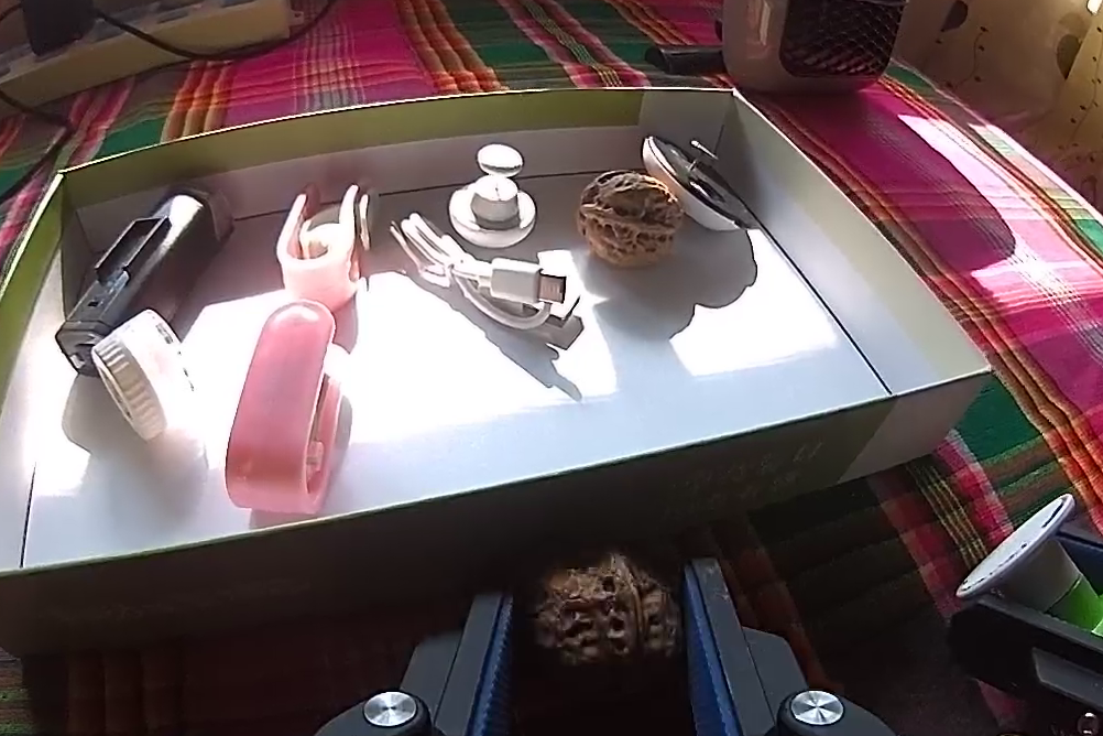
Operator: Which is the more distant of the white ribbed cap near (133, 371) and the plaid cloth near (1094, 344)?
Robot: The plaid cloth is the farther one.
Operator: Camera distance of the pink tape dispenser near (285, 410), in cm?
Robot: It's roughly 12.9 centimeters from the lens.
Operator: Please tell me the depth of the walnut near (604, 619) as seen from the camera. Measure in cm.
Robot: Roughly 10.6 centimeters from the viewpoint.
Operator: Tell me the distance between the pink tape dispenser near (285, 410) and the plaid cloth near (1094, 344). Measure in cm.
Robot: Best guess: 29.3 centimeters.
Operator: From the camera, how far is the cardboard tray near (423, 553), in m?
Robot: It's about 0.117 meters away.
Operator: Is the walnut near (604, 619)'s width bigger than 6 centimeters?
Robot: no
